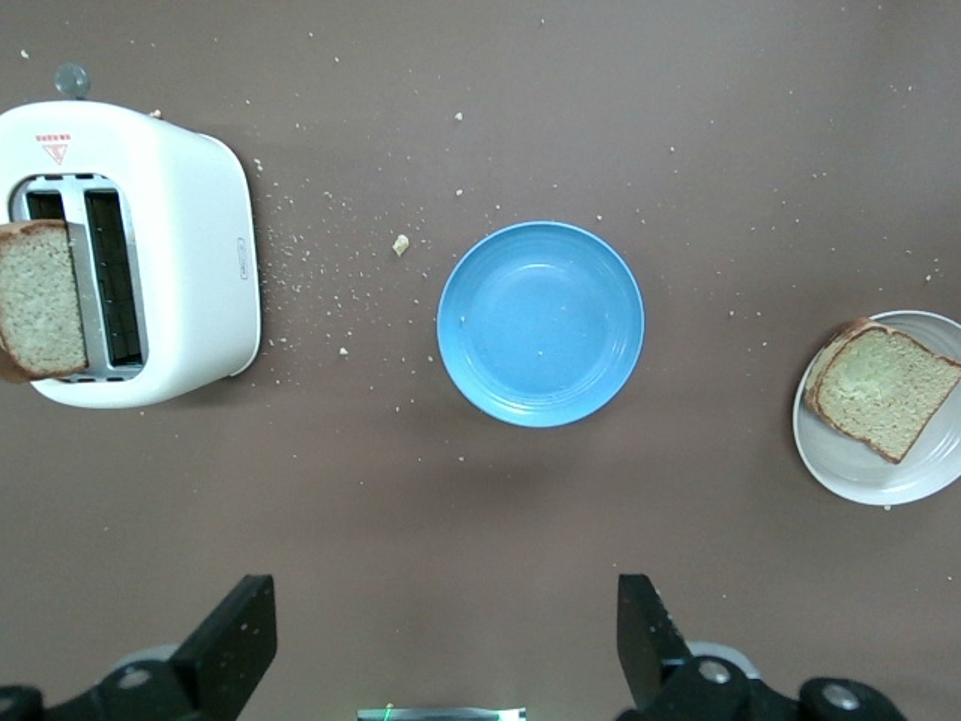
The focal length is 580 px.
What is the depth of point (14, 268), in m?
0.37
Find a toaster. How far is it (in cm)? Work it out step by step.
Location: (152, 196)
Edges: (115, 107), (144, 404)
Apparent size = √((144 − 115)² + (404 − 107)²) = 298 px
True size ≈ 21.3 cm
Distance = focal length × true size / apparent size = 580 × 21.3 / 298 = 41.5 cm
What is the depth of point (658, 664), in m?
0.11
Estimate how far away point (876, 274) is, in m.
0.56
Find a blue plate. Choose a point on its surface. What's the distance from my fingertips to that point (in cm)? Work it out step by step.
Where the fingertips would meet: at (448, 586), depth ≈ 16.4 cm
Blue plate: at (542, 307), depth ≈ 57.1 cm
Forward = object depth − fingertip depth = 57.1 − 16.4 = 40.7 cm
Right of the fingertips ≈ 6.7 cm
Down from the fingertips ≈ -12.1 cm
Straight-line distance = √(forward² + right² + down²) = √(40.7² + 6.7² + (-12.1)²) = 43.0 cm
